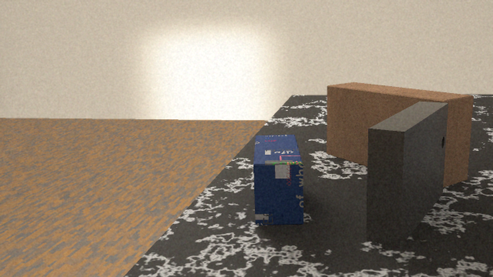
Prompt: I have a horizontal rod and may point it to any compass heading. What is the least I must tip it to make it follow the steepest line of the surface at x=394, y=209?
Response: approx. 90 deg

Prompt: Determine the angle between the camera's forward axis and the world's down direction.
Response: approx. 76 deg

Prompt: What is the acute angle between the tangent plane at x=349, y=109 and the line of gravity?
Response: approx. 0 deg

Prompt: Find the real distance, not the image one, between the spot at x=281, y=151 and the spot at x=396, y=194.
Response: approx. 9 cm

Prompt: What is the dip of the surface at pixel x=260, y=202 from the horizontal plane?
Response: approx. 90 deg

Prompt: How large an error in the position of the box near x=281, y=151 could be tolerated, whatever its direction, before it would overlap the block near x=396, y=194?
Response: approx. 4 cm

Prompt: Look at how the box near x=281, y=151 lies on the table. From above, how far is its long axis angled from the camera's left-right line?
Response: approx. 88 deg

